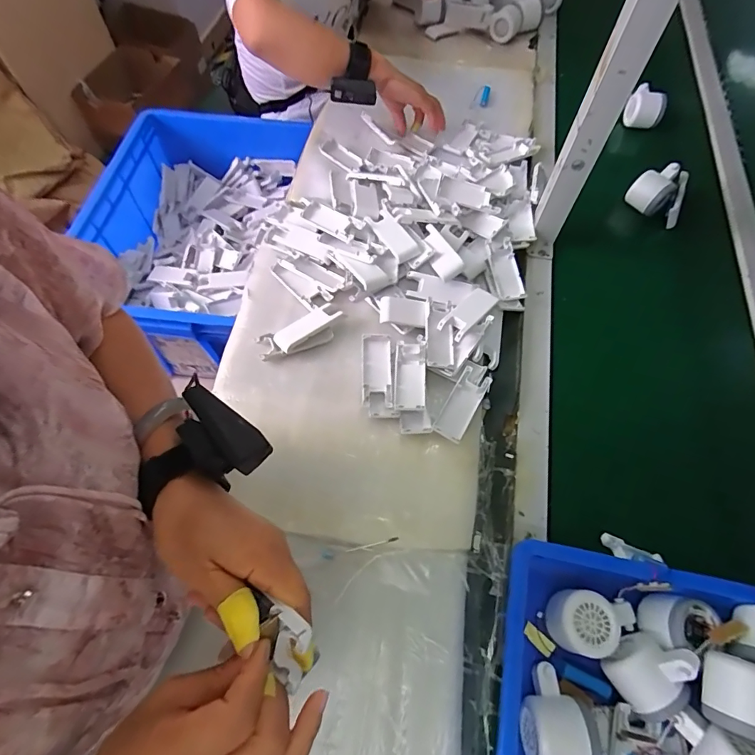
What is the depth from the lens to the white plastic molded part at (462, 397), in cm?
56.0
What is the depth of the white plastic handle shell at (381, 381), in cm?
57.3
